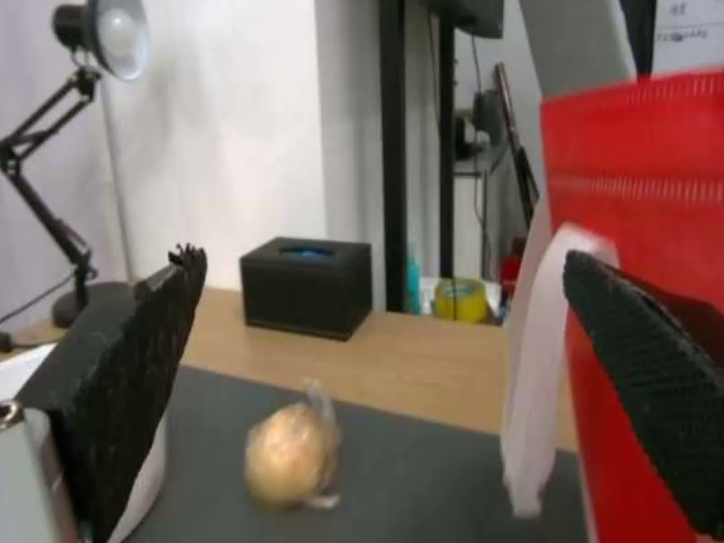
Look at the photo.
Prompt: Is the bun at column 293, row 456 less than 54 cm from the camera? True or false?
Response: true

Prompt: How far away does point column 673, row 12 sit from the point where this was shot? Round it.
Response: 211 cm

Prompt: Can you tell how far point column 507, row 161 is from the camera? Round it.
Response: 250 cm

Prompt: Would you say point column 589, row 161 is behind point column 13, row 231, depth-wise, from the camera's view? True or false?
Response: false

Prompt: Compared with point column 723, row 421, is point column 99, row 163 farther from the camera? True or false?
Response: true

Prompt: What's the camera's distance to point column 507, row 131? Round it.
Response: 252 cm

